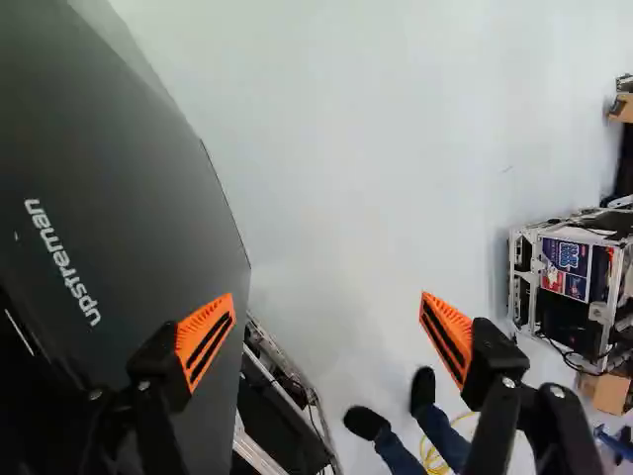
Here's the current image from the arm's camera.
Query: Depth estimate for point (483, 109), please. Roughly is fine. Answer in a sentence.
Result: From where the picture was taken, point (483, 109) is about 1.02 m away.
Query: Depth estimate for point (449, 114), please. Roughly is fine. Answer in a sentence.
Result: From where the picture was taken, point (449, 114) is about 0.98 m away.
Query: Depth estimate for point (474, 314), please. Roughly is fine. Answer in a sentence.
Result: From where the picture was taken, point (474, 314) is about 1.24 m away.
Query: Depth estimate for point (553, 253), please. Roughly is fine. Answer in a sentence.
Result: From where the picture was taken, point (553, 253) is about 0.97 m away.
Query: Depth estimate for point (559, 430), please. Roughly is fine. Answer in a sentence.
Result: From where the picture was taken, point (559, 430) is about 0.09 m away.
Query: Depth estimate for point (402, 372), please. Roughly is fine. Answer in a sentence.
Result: From where the picture was taken, point (402, 372) is about 1.18 m away.
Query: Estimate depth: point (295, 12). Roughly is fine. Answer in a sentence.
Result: The estimated depth of point (295, 12) from the camera is 0.76 m.
